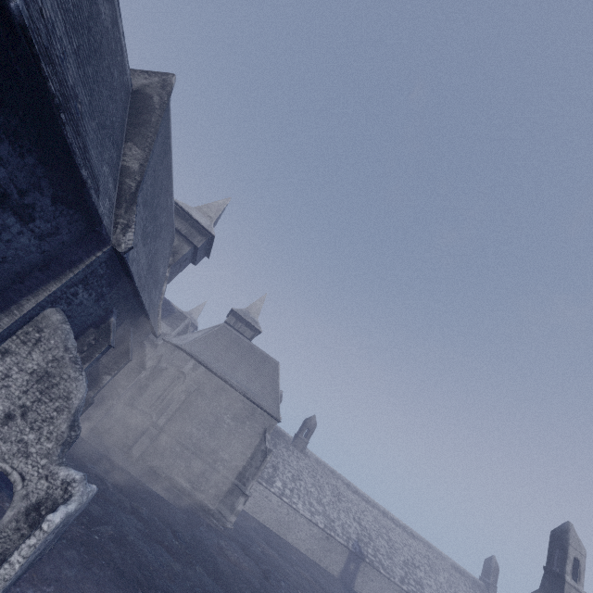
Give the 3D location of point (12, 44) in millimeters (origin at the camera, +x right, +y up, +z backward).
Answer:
(-4097, 3642, -4277)

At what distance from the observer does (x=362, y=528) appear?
1435 inches

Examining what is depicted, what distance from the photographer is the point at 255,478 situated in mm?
21047

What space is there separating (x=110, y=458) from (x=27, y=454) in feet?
41.9

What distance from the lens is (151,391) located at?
22.7 m

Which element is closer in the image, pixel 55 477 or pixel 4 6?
pixel 4 6

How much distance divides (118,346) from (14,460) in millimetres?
8964

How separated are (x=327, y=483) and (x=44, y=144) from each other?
43.5 metres

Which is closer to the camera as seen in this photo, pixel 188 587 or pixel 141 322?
pixel 188 587

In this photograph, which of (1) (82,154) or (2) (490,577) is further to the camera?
(2) (490,577)

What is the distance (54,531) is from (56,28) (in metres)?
9.49

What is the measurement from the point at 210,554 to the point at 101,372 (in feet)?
34.6

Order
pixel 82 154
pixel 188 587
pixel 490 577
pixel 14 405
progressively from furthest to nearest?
pixel 490 577
pixel 188 587
pixel 14 405
pixel 82 154

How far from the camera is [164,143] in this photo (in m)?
12.9

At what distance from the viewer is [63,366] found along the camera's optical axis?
7.90 meters

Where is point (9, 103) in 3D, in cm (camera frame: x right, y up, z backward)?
(-460, 310, -475)

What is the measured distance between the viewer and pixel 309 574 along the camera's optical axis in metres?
24.7

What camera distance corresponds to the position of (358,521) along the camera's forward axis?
121ft

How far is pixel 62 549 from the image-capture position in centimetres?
822

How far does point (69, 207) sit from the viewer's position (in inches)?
290

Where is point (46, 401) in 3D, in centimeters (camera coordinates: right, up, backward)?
(-635, -267, -754)

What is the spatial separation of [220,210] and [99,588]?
933 inches

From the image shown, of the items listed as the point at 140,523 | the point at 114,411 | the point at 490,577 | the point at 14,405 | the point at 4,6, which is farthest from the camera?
the point at 490,577
